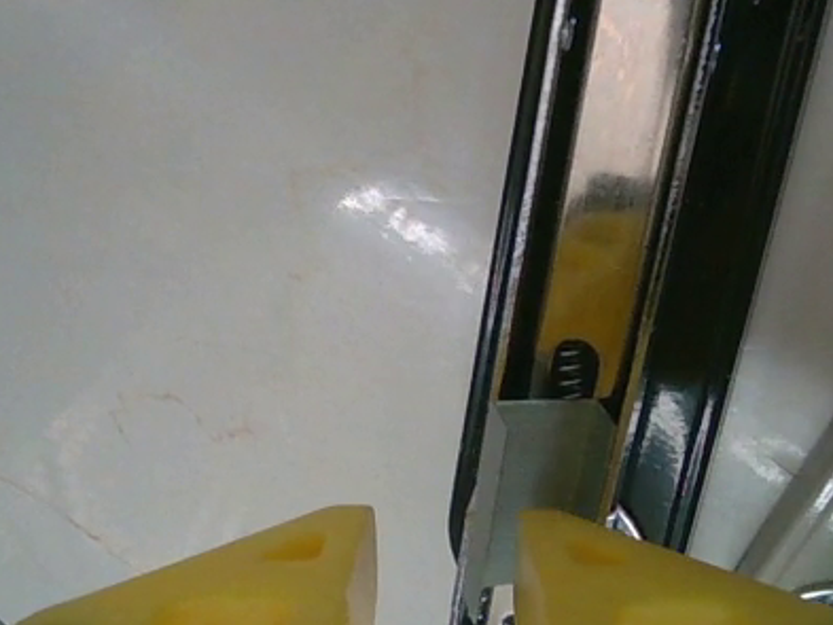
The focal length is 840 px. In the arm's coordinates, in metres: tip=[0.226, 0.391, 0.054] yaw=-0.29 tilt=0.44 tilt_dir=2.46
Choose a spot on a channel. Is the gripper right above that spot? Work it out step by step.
Channel: pixel (651, 58)
Where the gripper would land: (476, 502)
Error right in the image ≈ 0.015 m
Error up in the image ≈ 0.052 m
Image right, in the arm's axes = (cos(yaw), sin(yaw)) = (cos(-0.29), sin(-0.29)) = (0.958, -0.286)
Image up, in the arm's axes = (-sin(yaw), cos(yaw)) = (0.286, 0.958)
Move = error right × image right + error up × image up = 0.015 × (0.958, -0.286) + 0.052 × (0.286, 0.958) = (0.029, 0.046) m
Goal = tip + move = (0.226, 0.391) + (0.029, 0.046) = (0.255, 0.437) m
Distance to move = √(0.029² + 0.046²) = 0.054 m
Lined up (within 0.02 m)? 0.054 ≥ 0.02, so no
